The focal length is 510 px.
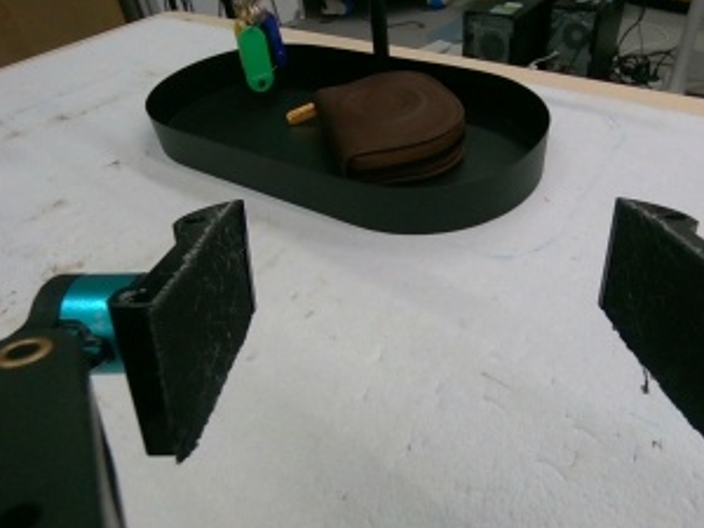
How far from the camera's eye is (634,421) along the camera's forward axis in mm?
174

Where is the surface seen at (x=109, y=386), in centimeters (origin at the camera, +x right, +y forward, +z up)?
(-10.2, 22.1, -5.2)

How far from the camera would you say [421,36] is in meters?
2.46

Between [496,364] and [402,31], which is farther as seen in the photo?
[402,31]

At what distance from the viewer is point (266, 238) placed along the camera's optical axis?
285mm

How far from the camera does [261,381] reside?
0.21 meters

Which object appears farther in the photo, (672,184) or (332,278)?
(672,184)

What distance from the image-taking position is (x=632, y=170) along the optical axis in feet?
0.95

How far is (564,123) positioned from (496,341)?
204 millimetres

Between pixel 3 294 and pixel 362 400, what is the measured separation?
0.21 meters

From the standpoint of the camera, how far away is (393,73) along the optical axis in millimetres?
358

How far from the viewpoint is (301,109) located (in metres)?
0.39

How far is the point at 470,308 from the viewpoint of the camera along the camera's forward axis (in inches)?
8.86

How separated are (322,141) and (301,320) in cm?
16.6

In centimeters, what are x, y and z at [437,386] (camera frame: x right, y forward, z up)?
(3.4, 19.8, -4.8)

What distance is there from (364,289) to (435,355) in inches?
2.03

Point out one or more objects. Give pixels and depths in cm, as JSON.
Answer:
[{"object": "brown leather pouch", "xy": [395, 125], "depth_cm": 30.3}, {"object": "black oval tray", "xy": [477, 200], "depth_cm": 25.8}]

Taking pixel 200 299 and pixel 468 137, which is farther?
pixel 468 137
